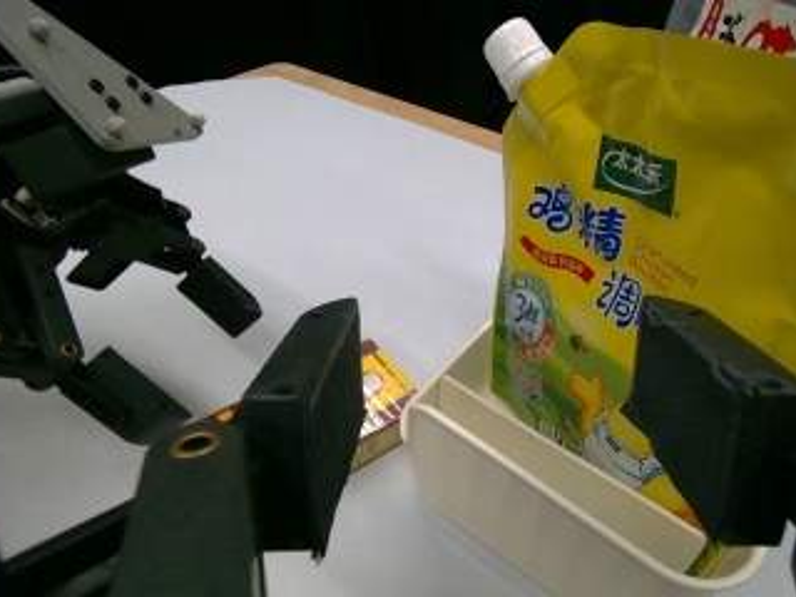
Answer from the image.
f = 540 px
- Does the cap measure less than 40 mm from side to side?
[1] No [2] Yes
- 2
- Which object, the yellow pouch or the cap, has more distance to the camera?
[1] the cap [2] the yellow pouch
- 1
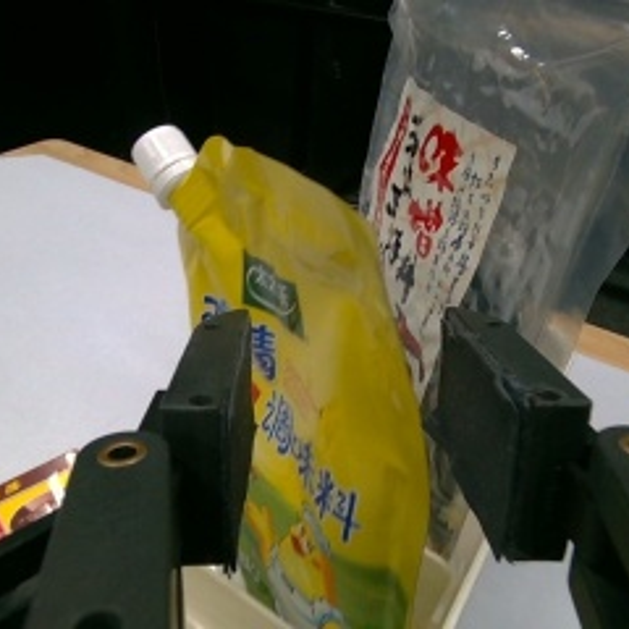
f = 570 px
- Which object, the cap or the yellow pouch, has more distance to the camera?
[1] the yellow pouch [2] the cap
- 2
